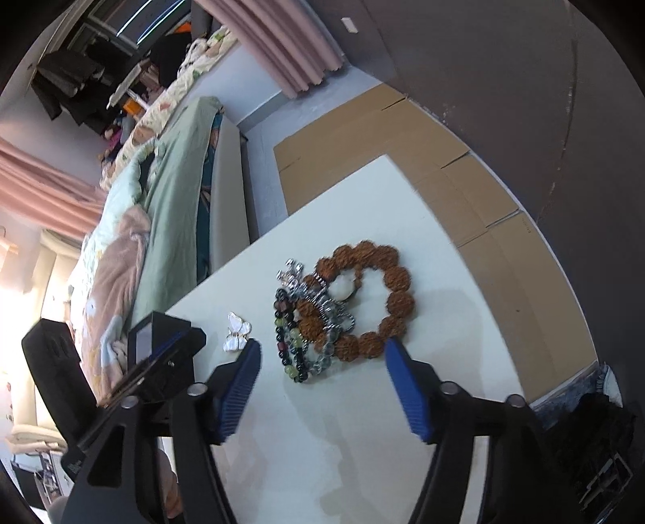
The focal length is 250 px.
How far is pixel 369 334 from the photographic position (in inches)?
6.50

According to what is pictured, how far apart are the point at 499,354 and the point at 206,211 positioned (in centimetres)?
82.3

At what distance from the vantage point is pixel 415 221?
0.184m

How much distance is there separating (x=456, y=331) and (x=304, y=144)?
1.158 meters

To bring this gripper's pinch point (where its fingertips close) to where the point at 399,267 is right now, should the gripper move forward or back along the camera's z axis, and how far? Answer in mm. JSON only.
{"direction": "forward", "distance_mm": 37}

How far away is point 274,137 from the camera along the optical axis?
1.258 meters

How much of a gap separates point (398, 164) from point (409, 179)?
0.090 metres

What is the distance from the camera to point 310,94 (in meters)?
1.270

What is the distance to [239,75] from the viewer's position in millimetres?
1108

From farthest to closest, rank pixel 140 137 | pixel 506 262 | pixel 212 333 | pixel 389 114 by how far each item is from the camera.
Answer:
pixel 140 137
pixel 389 114
pixel 506 262
pixel 212 333

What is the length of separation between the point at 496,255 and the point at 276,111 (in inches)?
61.68

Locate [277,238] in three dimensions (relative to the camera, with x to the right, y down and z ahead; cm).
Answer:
(-4.8, -4.1, 26.2)

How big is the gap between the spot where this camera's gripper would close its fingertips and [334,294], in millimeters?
60

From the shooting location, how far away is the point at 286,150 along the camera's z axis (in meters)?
1.132

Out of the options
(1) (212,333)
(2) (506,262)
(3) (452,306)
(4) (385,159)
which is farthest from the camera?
(2) (506,262)

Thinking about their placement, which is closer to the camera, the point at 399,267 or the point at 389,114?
the point at 399,267

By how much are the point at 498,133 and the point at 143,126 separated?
1925 millimetres

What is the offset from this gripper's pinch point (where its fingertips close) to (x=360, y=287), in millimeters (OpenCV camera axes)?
(29, -28, 65)

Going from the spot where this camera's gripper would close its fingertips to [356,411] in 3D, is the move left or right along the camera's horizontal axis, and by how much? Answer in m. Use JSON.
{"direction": "right", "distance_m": 0.024}

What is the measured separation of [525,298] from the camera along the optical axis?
1.483 feet

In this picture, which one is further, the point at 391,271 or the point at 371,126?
the point at 371,126

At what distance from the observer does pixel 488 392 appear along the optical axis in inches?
4.71

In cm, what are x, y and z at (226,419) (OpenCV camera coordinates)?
(-3.1, 4.7, 6.7)

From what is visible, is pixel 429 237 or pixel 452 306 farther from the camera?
pixel 429 237

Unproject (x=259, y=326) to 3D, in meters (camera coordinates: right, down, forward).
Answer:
(-0.062, 0.050, 0.238)

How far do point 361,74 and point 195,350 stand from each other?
1577 mm

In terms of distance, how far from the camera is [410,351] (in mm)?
158
